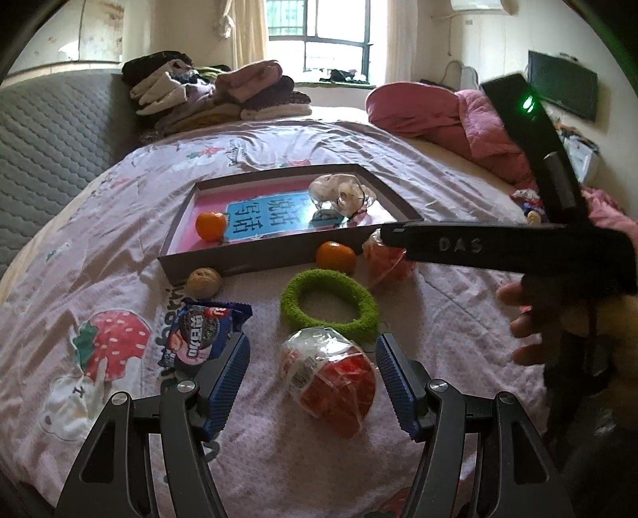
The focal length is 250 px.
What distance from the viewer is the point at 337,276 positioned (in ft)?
0.688

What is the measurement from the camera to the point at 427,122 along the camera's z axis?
72.4 cm

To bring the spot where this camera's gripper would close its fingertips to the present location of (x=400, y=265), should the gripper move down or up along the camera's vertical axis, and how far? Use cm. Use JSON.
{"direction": "up", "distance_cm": 4.1}

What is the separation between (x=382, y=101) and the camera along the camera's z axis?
2.573ft

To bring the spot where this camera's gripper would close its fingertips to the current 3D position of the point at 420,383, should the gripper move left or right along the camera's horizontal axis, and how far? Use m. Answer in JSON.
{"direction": "right", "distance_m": 0.038}

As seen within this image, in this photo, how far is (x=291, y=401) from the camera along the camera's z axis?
0.511 ft

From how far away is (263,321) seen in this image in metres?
0.203

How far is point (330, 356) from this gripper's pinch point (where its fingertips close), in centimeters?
1.6

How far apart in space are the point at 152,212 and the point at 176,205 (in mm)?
47

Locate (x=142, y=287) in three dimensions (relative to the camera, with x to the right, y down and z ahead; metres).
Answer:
(-0.199, 0.017, 0.234)

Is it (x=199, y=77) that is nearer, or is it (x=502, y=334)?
(x=502, y=334)

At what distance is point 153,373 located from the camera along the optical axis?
0.522 feet

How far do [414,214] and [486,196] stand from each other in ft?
0.984

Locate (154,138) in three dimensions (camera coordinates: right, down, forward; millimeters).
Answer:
(-860, -720, 962)

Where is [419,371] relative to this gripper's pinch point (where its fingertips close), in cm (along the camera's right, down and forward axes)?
(4.1, 0.3, -4.7)

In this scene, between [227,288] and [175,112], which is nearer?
[227,288]

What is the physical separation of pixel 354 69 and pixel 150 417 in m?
3.852

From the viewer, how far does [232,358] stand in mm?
93

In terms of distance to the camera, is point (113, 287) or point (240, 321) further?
point (113, 287)

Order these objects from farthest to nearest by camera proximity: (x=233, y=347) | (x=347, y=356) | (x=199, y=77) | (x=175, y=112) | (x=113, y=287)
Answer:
(x=199, y=77) → (x=175, y=112) → (x=113, y=287) → (x=347, y=356) → (x=233, y=347)

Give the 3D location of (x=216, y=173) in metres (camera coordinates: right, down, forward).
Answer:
(-0.213, -0.215, 0.472)

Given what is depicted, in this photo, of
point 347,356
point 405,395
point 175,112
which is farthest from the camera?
point 175,112

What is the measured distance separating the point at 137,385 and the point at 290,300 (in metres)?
0.152

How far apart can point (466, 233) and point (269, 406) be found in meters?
0.160

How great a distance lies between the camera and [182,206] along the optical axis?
316 mm

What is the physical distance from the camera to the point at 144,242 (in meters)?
0.294

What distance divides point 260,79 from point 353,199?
1.175m
